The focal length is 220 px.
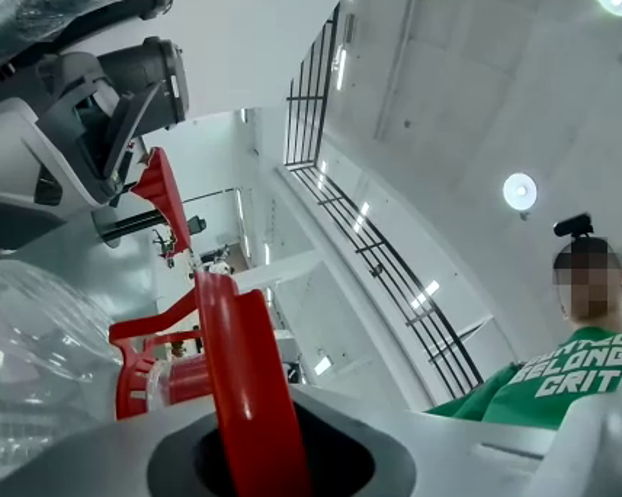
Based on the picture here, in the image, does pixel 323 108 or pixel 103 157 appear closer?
pixel 103 157

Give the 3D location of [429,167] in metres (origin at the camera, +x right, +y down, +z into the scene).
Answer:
(2.783, -1.927, 4.945)

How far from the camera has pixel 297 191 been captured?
4026 millimetres

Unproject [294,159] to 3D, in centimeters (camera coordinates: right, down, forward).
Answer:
(-33.9, -202.3, 488.3)

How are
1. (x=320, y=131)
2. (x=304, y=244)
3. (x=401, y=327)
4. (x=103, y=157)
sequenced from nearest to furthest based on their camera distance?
(x=103, y=157) < (x=401, y=327) < (x=304, y=244) < (x=320, y=131)

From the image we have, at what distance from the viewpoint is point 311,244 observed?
11.090 ft

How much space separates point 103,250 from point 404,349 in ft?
10.89

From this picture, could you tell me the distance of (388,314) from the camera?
2.63 meters

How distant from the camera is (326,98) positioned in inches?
158.81

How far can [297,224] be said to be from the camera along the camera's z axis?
145.36 inches

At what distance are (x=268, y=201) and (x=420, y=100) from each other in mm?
4390

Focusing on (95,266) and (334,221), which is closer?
(95,266)

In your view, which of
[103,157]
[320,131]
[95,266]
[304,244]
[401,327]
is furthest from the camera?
[320,131]

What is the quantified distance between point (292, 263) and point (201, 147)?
12.027 ft

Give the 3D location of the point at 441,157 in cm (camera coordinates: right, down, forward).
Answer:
(293.9, -208.8, 465.7)

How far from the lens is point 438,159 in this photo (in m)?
4.72

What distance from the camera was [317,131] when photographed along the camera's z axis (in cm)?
467.4

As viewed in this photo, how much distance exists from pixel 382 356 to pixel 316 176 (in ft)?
13.64

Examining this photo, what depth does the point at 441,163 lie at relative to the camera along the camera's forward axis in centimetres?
467.8

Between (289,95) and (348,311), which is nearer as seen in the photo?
(348,311)

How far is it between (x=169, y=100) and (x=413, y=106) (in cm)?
565.2

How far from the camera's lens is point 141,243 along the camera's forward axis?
2.59 m

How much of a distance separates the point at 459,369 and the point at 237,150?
20.006ft
